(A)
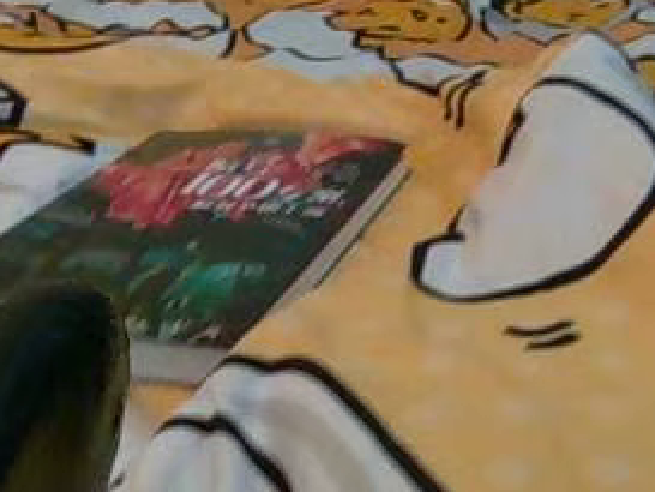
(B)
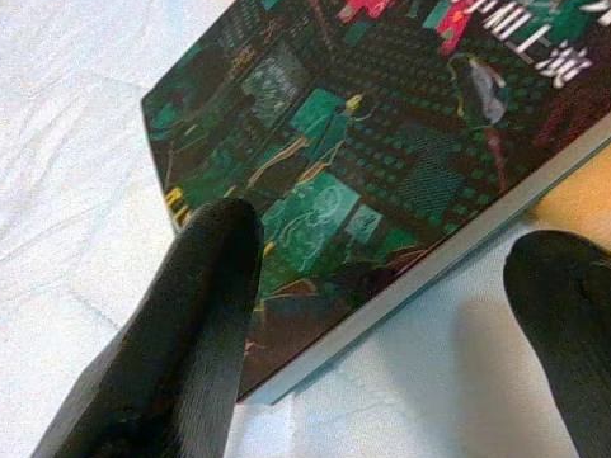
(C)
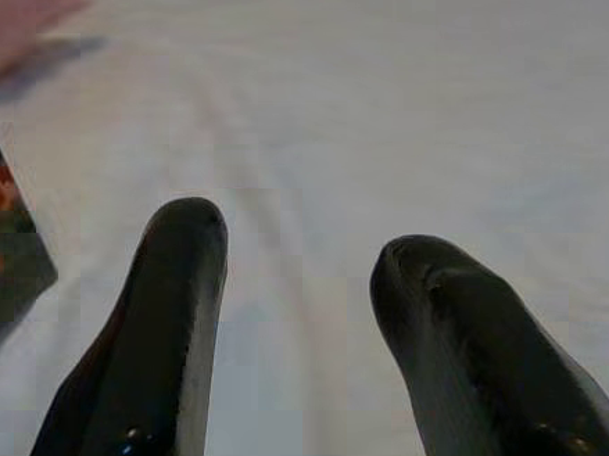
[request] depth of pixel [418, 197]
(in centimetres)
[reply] 33.5
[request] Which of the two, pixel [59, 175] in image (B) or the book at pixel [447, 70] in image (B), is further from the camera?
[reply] pixel [59, 175] in image (B)
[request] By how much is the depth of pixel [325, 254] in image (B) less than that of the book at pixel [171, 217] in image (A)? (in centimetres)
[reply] 28.5
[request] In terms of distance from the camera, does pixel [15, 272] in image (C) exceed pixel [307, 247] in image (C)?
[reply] no
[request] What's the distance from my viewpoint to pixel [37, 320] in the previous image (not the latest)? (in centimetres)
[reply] 21.1
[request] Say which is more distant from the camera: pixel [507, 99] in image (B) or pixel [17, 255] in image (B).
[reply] pixel [17, 255] in image (B)
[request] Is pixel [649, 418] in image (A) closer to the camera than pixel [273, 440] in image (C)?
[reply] no
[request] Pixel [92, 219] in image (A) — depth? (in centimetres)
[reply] 41.8
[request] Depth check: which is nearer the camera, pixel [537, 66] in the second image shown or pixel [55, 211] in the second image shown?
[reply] pixel [537, 66] in the second image shown
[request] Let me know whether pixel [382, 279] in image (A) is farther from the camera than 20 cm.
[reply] yes
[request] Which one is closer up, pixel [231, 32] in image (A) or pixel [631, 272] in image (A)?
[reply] pixel [631, 272] in image (A)
